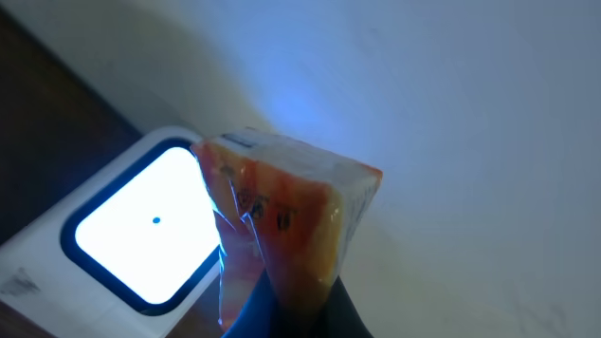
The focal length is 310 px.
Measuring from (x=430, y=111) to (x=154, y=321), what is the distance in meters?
0.19

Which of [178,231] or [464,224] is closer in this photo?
[178,231]

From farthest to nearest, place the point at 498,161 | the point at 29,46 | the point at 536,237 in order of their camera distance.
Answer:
the point at 29,46
the point at 536,237
the point at 498,161

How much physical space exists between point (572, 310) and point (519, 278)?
0.05 m

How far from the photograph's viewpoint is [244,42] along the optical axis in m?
0.18

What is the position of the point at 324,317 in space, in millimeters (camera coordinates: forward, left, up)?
(64, -5, -31)

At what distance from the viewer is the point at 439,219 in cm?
21.4

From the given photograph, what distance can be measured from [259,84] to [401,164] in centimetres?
10.3

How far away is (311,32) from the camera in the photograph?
0.527ft

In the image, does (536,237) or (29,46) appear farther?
(29,46)

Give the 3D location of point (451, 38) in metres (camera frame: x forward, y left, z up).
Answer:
(0.139, -0.069, 0.059)

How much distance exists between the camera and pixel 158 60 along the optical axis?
0.21 metres

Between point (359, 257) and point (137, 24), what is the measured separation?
247mm

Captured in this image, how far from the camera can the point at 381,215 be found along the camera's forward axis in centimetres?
23.1

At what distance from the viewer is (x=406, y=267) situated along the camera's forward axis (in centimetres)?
26.2

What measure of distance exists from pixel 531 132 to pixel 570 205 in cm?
5.6

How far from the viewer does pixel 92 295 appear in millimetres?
153

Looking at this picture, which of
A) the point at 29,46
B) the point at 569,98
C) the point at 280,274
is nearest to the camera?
the point at 280,274

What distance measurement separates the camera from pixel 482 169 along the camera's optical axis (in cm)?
17.7

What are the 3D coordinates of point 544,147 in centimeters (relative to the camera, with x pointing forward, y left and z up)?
(15.7, -12.5, 1.1)

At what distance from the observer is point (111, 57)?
0.22 meters

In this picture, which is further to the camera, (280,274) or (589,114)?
(589,114)

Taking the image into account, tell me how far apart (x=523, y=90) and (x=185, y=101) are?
0.20 metres
